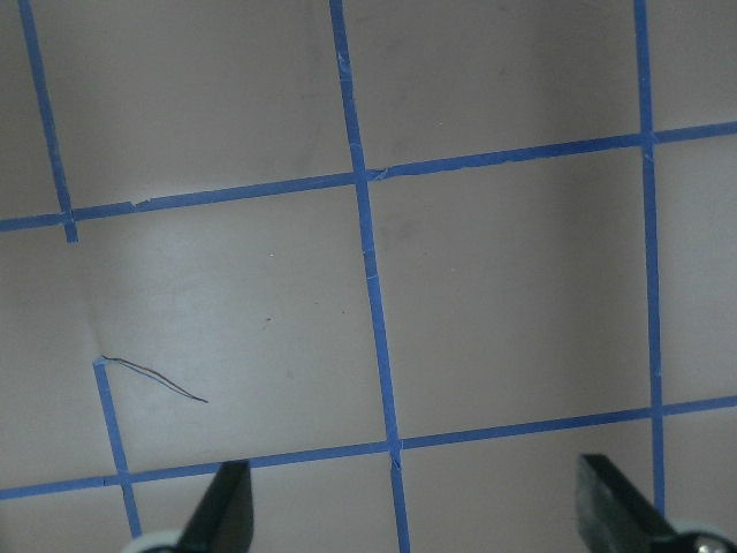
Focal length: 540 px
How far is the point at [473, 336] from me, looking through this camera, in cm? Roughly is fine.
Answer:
The depth is 47 cm.
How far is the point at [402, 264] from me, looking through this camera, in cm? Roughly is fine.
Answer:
The depth is 45 cm.
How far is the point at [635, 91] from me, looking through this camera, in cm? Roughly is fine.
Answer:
The depth is 43 cm.
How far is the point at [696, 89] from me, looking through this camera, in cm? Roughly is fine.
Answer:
The depth is 43 cm.
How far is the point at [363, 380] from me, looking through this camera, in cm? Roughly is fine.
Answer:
The depth is 47 cm.
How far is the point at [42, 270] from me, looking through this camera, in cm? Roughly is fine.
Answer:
The depth is 45 cm.
